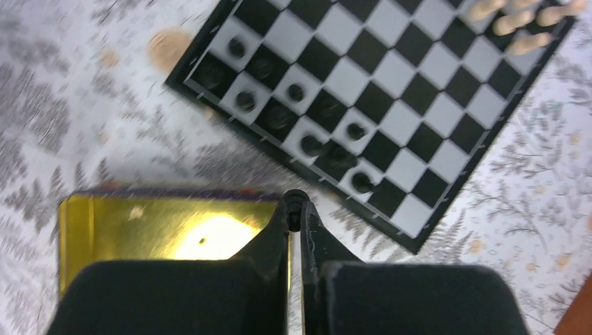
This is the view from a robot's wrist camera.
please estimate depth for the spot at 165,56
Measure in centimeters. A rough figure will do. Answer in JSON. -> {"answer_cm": 26}
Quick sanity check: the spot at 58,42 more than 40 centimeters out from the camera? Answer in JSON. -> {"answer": false}
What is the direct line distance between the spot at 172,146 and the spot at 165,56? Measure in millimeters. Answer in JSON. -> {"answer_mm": 77}
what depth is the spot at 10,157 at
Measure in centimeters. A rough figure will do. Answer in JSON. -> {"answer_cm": 25}
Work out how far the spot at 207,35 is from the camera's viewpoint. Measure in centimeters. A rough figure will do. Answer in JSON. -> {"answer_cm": 25}
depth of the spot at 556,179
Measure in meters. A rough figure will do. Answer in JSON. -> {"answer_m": 0.33}
